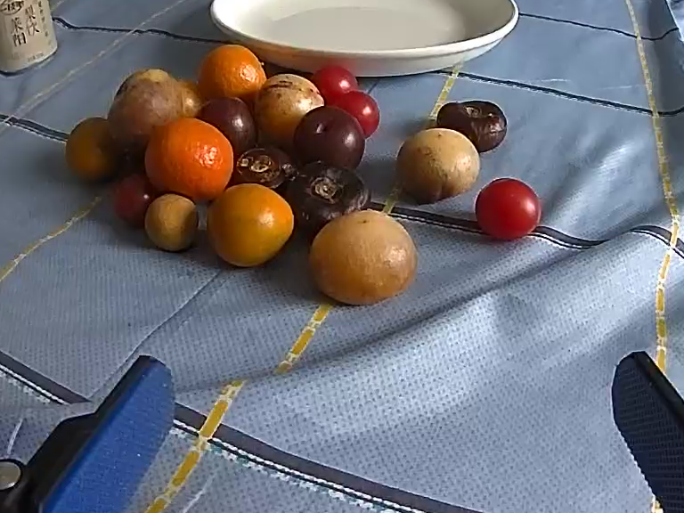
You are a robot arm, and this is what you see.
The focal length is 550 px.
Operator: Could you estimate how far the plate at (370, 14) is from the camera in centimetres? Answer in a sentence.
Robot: The distance from the camera to the plate at (370, 14) is 48.6 cm.
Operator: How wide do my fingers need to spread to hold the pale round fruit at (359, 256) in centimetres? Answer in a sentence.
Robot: For the pale round fruit at (359, 256), the width is 4.5 cm.
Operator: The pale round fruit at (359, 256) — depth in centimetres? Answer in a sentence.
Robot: As far as I can tell, the pale round fruit at (359, 256) is 22.5 cm from the camera.
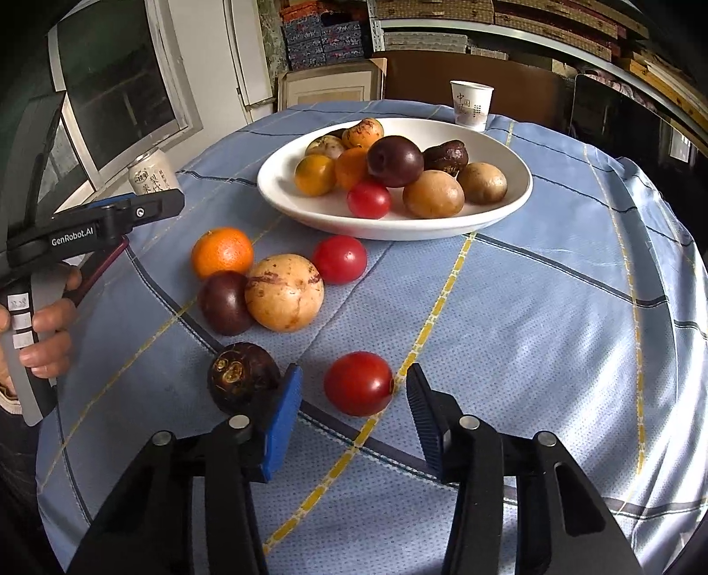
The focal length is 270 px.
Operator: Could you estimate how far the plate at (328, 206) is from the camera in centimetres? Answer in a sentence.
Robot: The distance from the camera to the plate at (328, 206) is 21.6 cm.
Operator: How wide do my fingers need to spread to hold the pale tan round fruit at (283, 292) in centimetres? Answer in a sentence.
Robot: For the pale tan round fruit at (283, 292), the width is 4.3 cm.
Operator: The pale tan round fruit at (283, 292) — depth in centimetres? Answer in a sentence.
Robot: As far as I can tell, the pale tan round fruit at (283, 292) is 13.2 cm from the camera.
